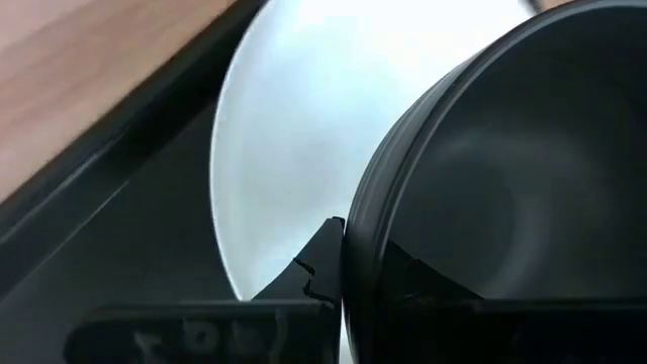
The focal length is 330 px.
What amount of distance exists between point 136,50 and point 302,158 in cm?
9.0

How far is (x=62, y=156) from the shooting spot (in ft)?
0.395

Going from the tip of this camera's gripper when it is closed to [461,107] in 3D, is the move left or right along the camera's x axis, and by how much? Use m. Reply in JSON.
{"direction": "right", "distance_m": 0.040}

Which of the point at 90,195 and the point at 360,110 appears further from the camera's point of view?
the point at 360,110

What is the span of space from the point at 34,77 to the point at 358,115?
14.6 cm

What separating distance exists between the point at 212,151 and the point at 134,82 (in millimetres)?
46

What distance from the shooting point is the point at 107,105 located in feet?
0.463

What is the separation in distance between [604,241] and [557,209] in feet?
0.077

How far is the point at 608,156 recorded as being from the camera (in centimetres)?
13.5

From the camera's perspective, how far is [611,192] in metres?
0.139

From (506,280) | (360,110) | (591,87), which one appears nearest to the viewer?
(591,87)

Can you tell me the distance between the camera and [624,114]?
5.01 inches

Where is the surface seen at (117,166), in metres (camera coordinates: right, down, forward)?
(-0.085, -0.006, 0.136)

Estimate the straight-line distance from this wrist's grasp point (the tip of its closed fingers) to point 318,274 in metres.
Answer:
0.042

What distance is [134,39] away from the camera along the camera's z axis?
0.146 meters

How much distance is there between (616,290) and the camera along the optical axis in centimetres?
13.7

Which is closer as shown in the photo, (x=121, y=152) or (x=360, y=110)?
(x=121, y=152)

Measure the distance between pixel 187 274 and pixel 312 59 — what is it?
0.410 ft

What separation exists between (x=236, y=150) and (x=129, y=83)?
0.179ft

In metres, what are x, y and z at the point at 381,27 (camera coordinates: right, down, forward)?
(0.035, -0.090, 0.191)

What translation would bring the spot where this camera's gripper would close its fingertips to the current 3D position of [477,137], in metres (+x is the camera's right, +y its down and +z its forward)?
(0.051, -0.036, 0.020)

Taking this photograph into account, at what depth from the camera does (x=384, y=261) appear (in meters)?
0.074

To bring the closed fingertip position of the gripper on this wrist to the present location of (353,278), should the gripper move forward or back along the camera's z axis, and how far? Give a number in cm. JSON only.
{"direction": "back", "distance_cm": 2.5}

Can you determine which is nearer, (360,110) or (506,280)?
(506,280)

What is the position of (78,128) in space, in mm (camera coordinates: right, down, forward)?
(-102, -22, 137)

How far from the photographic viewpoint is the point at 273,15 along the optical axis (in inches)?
5.97

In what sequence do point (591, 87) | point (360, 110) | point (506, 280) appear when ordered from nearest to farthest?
1. point (591, 87)
2. point (506, 280)
3. point (360, 110)
